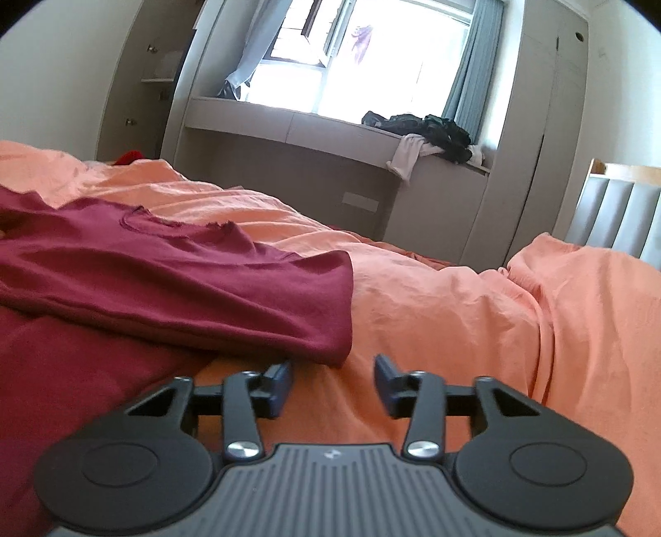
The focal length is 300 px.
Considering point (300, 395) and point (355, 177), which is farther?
point (355, 177)

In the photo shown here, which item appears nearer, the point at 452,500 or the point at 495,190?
the point at 452,500

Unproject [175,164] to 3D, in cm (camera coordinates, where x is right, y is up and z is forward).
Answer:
(-97.0, 75.1, 158.3)

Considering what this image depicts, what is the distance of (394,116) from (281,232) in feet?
4.744

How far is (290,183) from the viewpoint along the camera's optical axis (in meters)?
2.086

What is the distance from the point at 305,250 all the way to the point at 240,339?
0.286m

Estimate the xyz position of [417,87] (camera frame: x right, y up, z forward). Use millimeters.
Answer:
(667, 1598, 2010)

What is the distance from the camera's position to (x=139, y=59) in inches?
51.03

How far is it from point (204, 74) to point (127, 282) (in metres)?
1.961

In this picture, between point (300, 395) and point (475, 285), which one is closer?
point (300, 395)

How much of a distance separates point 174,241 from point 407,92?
7.914ft

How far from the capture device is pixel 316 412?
155mm

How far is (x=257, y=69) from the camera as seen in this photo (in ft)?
6.205

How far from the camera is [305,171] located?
204.6cm

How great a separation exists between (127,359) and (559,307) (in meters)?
0.428

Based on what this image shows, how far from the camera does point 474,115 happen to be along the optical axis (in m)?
1.689

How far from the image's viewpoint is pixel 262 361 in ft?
0.421

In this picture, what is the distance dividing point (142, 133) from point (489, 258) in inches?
97.86

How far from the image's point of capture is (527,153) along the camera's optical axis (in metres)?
1.349

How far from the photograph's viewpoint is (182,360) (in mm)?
129

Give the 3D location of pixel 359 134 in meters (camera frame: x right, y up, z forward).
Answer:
(0.133, 0.806, 1.467)

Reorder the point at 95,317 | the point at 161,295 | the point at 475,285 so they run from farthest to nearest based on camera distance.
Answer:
1. the point at 475,285
2. the point at 161,295
3. the point at 95,317

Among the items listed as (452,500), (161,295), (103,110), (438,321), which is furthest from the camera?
(103,110)
